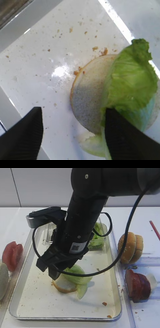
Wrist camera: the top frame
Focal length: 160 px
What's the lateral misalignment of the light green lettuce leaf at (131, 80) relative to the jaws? right by 4 centimeters
